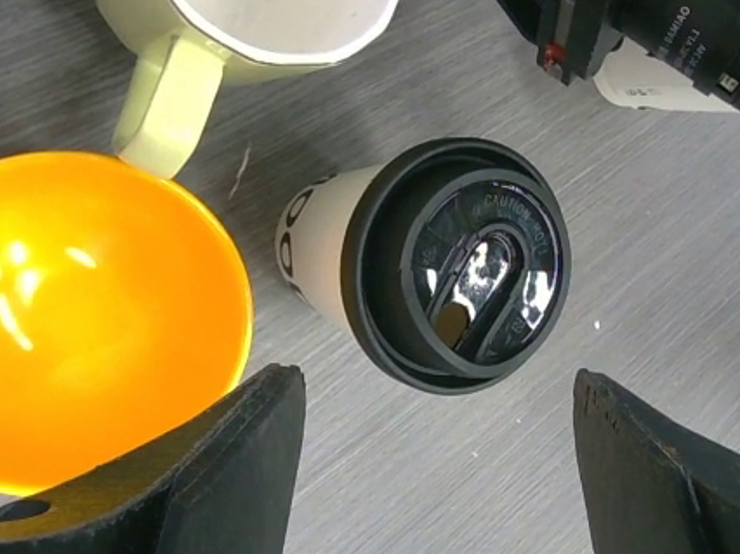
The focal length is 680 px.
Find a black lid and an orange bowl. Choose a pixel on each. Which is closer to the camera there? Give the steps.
Black lid: at (455, 238), depth ≈ 21.8 cm
Orange bowl: at (73, 299), depth ≈ 24.7 cm
Depths: 21.8 < 24.7
Answer: black lid
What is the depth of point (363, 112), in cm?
32.4
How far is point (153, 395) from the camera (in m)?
0.25
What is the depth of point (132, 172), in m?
0.22
